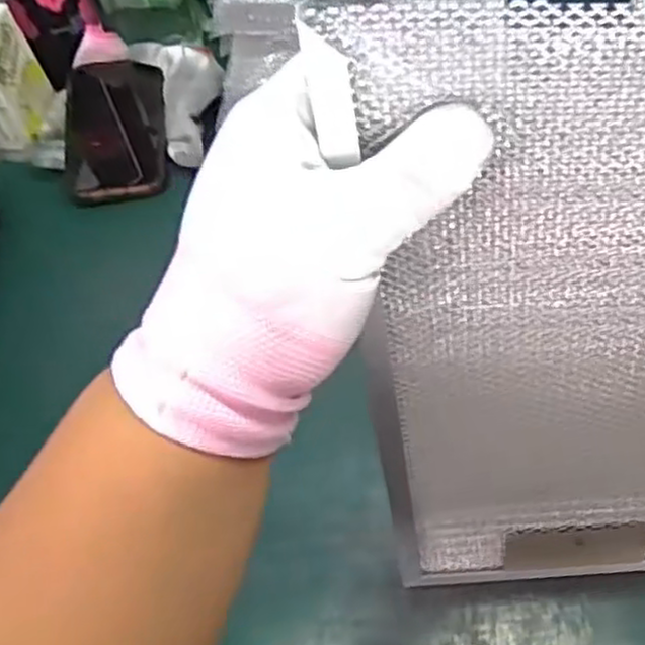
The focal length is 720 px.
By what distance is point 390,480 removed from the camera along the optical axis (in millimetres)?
345

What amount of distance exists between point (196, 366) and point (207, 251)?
0.034 meters

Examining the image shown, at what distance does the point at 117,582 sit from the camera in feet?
0.781

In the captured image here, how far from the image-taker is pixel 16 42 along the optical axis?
2.313 ft

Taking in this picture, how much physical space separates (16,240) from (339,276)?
57.3 cm

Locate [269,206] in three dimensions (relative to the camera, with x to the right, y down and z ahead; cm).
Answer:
(-1.3, -3.3, 22.8)

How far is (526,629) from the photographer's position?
401mm

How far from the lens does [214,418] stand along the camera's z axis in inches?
8.99

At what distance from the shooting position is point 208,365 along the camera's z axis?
22.5 centimetres

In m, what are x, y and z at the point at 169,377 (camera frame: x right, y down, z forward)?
(-0.043, 0.018, 0.231)

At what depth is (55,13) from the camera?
73.4 centimetres

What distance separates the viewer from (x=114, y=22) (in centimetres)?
76.6

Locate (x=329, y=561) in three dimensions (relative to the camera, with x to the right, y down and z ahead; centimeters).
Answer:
(0.6, 16.2, 48.1)

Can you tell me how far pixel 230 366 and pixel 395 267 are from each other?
72 millimetres

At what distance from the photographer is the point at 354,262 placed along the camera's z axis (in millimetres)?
213
